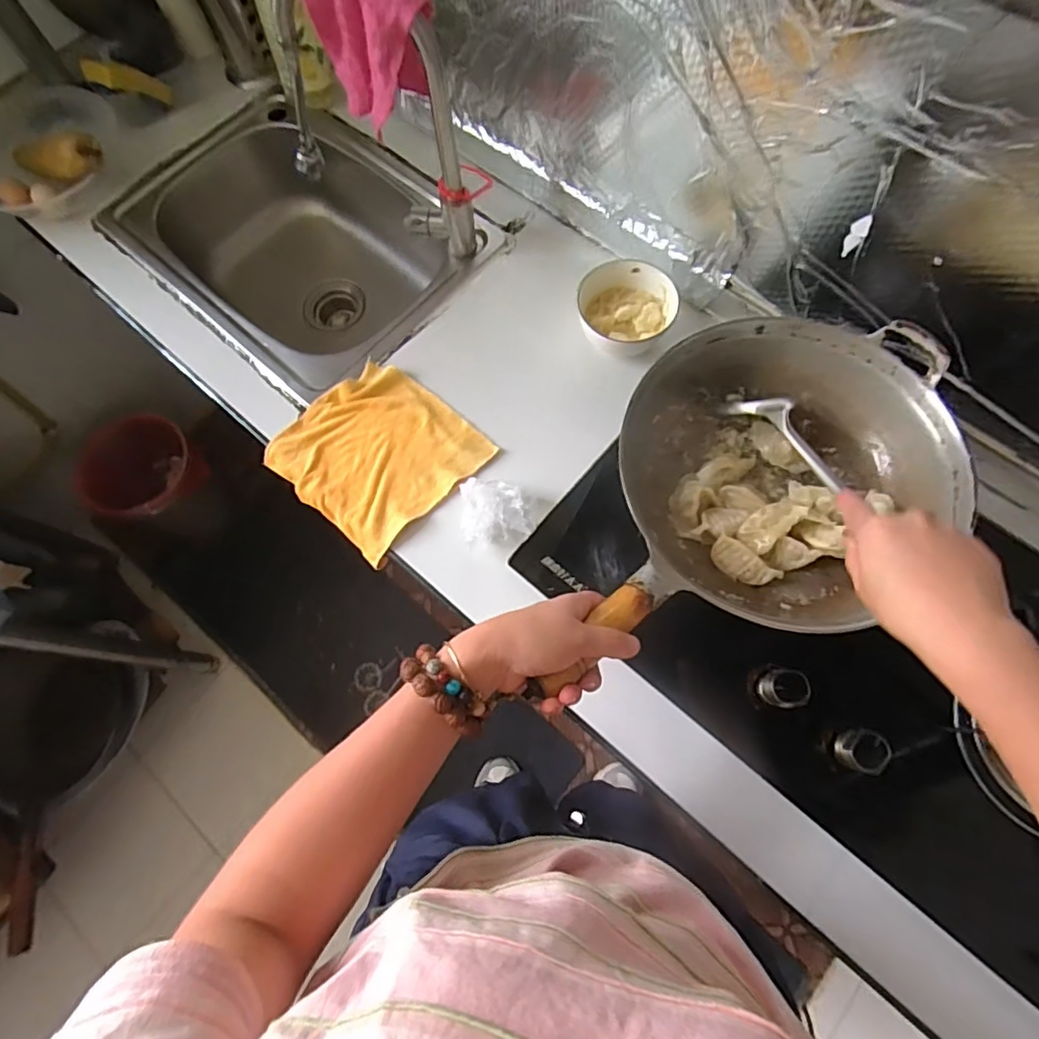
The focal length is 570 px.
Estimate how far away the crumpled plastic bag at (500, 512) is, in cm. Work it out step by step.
Edges: (460, 512), (530, 512)
Real span ≈ 8.4 cm
Span in the image = 530 - 460 = 70 px
Distance from the camera = focal length · real span / span in the image = 570 · 8.4 / 70 = 68.4 cm
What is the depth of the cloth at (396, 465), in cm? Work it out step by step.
Edges: (319, 511), (436, 394)
Real span ≈ 21.4 cm
Span in the image = √((436 - 319)² + (511 - 394)²) = 165 px
Distance from the camera = focal length · real span / span in the image = 570 · 21.4 / 165 = 73.9 cm
